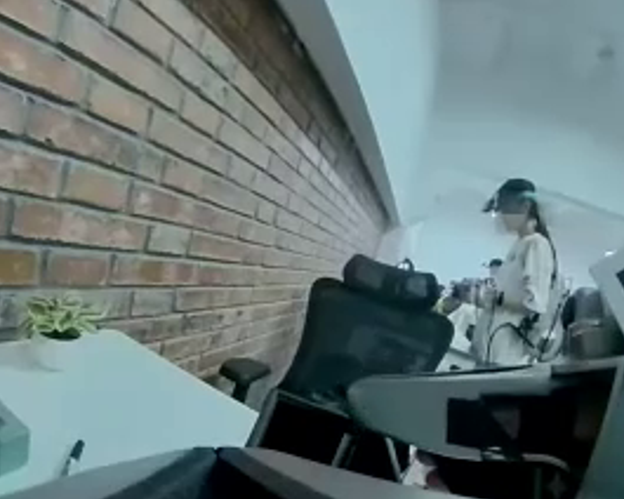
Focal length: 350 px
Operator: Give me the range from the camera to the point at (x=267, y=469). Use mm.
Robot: 87 mm.
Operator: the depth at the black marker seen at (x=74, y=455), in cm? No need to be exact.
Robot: 21 cm.
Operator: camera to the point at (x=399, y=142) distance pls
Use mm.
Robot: 1839 mm.
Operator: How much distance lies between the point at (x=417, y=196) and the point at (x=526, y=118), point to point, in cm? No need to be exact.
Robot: 129 cm.
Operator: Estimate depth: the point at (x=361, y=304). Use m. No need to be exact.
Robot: 1.30 m.
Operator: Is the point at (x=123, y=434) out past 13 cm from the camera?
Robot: Yes.
